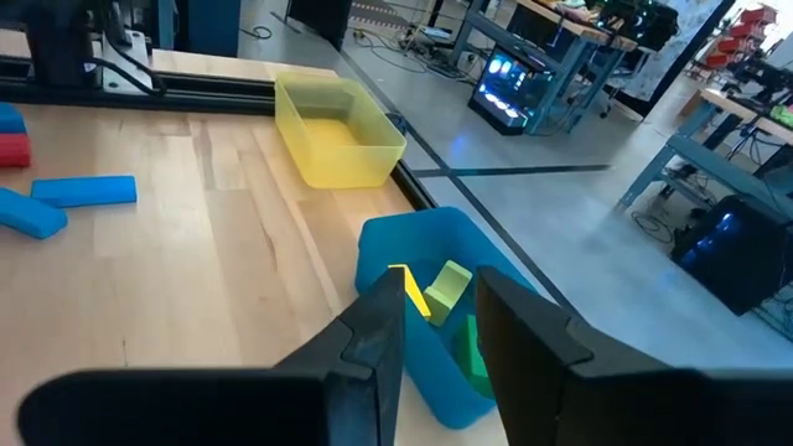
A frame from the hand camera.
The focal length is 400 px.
> Find the distance between the teal-blue bin @ (428, 237) and the green block @ (444, 291). Answer in a sentence.
It comes to 68 millimetres.
> Tell me the width of the green block @ (444, 291) in the real world. Answer in a sentence.
It measures about 28 millimetres.
> What distance separates the yellow bin @ (359, 159) from the camera? Tell me briefly.
Somewhere near 476 millimetres.
> Find the depth of the green block @ (444, 291). Answer in a sentence.
That's 380 millimetres.
> Need depth of the teal-blue bin @ (428, 237) from the camera. Answer in a sentence.
It's roughly 424 millimetres from the lens.
